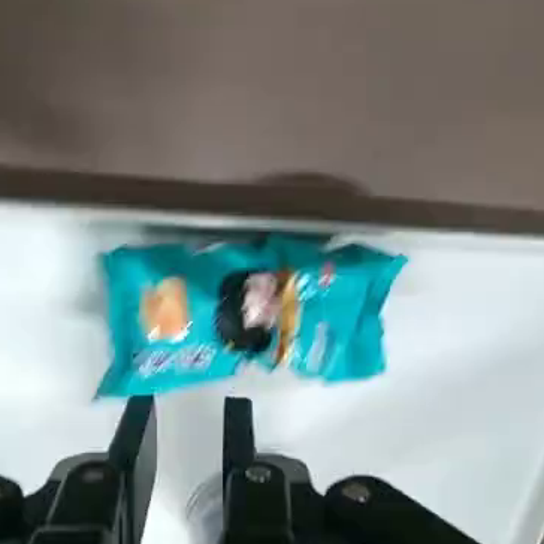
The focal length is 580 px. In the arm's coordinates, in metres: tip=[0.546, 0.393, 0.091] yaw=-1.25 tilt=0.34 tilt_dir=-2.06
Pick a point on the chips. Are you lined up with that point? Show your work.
Chips: at (244, 317)
Where the gripper would land: (166, 329)
Error right in the image ≈ 0.028 m
Error up in the image ≈ 0.000 m
Image right, in the arm's axes = (cos(yaw), sin(yaw)) = (cos(-1.25), sin(-1.25)) = (0.315, -0.949)
Image up, in the arm's axes = (-sin(yaw), cos(yaw)) = (0.949, 0.315)
Move = error right · image right + error up · image up = 0.028 · (0.315, -0.949) + 0.000 · (0.949, 0.315) = (0.009, -0.027) m
New position = tip + move = (0.546, 0.393) + (0.009, -0.027) = (0.555, 0.366) m
Length of the move = √(0.009² + (-0.027)²) = 0.028 m
Lined up (within 0.02 m)? 0.028 ≥ 0.02, so no
